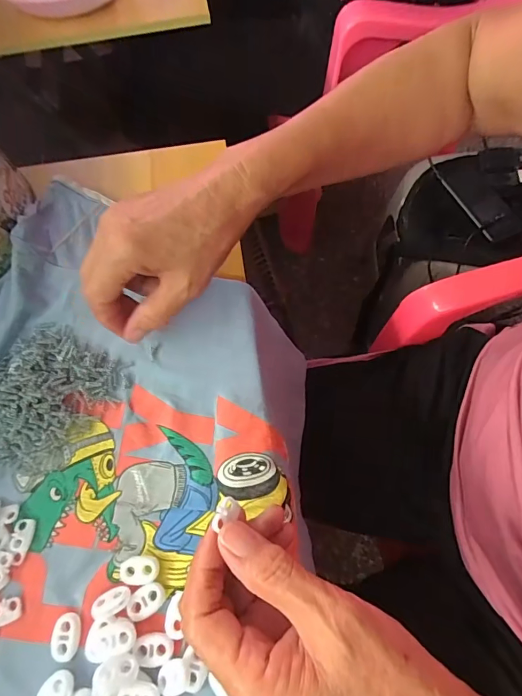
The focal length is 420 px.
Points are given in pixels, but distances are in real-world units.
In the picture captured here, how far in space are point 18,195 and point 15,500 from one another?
24.6 centimetres

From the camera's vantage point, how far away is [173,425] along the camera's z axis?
0.958 feet

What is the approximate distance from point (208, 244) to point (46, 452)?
0.585 feet

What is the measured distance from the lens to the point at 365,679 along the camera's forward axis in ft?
0.581

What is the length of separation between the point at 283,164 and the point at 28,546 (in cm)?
28.9

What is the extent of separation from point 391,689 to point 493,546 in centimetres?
18.6

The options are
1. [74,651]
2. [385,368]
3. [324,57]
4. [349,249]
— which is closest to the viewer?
[74,651]

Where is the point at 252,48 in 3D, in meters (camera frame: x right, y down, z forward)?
(-0.014, -0.523, 0.715)

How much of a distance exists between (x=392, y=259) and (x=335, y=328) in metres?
0.262

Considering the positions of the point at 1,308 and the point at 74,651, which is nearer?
the point at 74,651

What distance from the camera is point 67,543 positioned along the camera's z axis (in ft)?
0.869

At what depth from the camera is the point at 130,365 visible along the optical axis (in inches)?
12.24

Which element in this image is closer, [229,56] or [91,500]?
[91,500]

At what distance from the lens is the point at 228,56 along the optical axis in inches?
28.94

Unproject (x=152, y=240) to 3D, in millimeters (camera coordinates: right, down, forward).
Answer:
(-65, -64, 248)

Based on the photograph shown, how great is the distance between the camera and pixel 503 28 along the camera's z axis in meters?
0.263

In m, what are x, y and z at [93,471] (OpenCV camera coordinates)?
(-0.112, 0.082, 0.282)

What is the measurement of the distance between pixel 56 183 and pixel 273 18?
565 mm

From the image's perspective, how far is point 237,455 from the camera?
0.281 m

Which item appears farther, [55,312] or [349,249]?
[349,249]

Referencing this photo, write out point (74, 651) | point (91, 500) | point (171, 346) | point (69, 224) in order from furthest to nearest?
point (69, 224) → point (171, 346) → point (91, 500) → point (74, 651)

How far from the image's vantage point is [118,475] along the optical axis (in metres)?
0.281

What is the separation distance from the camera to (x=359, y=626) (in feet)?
0.602
